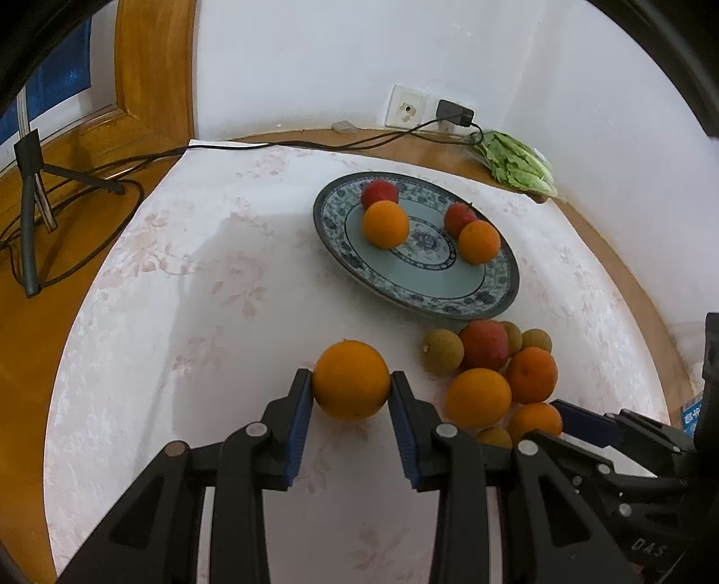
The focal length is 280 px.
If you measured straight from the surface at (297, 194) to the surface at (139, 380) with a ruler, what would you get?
198 millimetres
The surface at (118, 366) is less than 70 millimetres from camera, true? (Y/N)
N
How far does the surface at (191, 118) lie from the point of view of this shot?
249 millimetres
